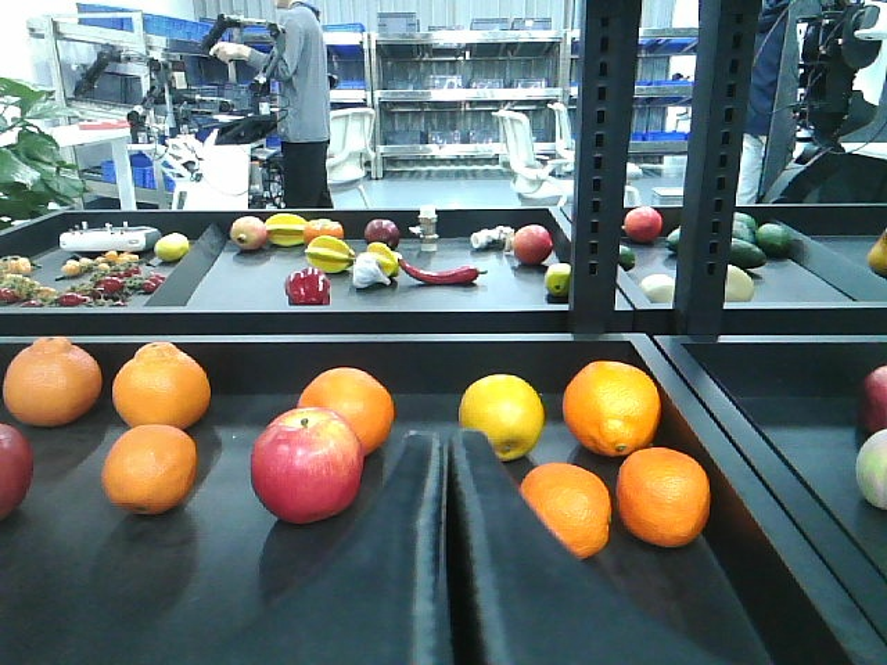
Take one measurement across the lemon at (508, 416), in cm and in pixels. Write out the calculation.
True span ≈ 8.4 cm
Endpoints: (471, 384), (538, 441)
Apparent span = √((538 - 471)² + (441 - 384)²) = 88 px
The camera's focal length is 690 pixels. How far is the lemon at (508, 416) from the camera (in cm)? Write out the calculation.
Depth = focal length × true span / apparent span = 690 × 8.4 / 88 = 65.9 cm
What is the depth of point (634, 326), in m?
0.902
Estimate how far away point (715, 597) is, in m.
0.502
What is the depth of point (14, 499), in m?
0.580
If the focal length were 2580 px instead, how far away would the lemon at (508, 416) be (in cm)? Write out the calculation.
Depth = focal length × true span / apparent span = 2580 × 8.4 / 88 = 246.3 cm
